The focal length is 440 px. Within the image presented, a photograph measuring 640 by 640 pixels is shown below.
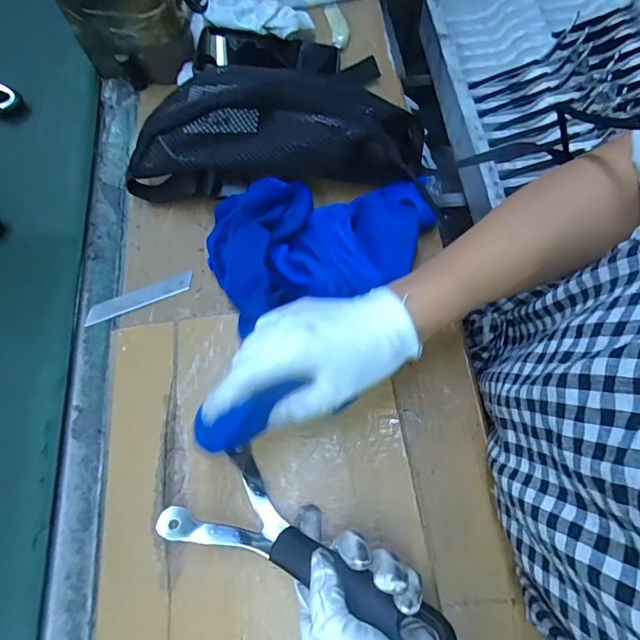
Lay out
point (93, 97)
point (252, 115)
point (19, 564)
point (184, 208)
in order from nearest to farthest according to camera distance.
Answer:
point (19, 564) → point (252, 115) → point (184, 208) → point (93, 97)

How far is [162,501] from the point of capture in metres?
0.343

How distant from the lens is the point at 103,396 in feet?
1.253

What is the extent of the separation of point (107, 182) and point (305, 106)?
22.9 cm

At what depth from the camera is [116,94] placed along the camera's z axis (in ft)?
1.704

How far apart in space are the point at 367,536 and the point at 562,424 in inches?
6.87

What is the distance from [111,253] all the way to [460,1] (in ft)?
2.693

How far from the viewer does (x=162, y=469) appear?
0.354 metres

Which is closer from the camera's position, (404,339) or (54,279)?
(404,339)

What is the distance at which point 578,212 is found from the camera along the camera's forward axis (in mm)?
296

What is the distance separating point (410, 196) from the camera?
42.0 cm

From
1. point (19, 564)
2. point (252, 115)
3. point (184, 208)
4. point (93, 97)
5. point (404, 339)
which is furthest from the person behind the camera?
point (93, 97)

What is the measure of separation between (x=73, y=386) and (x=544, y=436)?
0.369m

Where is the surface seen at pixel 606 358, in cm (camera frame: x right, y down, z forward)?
(13.5, 1.8, 20.6)

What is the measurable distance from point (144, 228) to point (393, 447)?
324 millimetres

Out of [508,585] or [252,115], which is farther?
[252,115]

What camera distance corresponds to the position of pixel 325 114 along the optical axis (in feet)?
1.370

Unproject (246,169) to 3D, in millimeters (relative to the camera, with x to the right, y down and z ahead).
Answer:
(-71, -146, 424)

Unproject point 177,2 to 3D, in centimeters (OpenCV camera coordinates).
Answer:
(-15.2, -33.8, 46.7)

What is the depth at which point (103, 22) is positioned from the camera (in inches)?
17.99

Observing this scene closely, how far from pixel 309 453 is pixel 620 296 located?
24.4 centimetres

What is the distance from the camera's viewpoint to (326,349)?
0.282m
